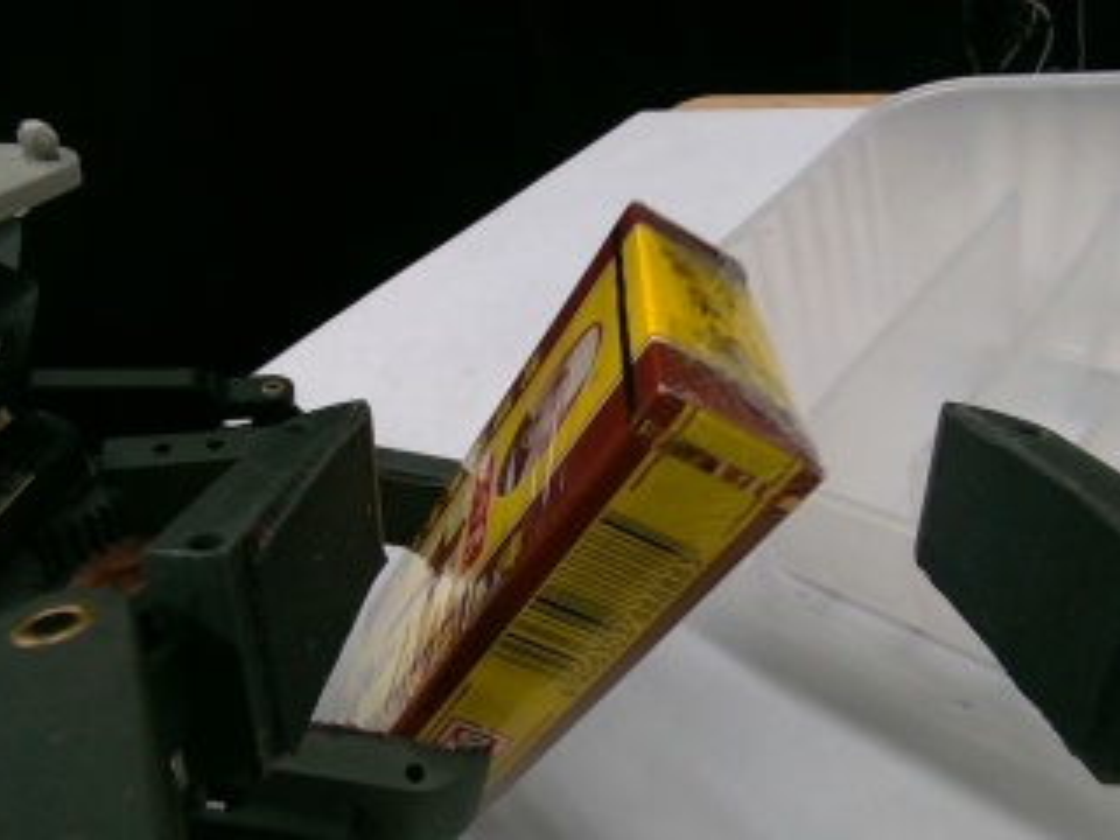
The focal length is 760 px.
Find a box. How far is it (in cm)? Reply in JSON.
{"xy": [638, 467], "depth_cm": 8.7}
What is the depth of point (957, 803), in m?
0.17
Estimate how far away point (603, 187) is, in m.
0.50
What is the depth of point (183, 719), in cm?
6.5
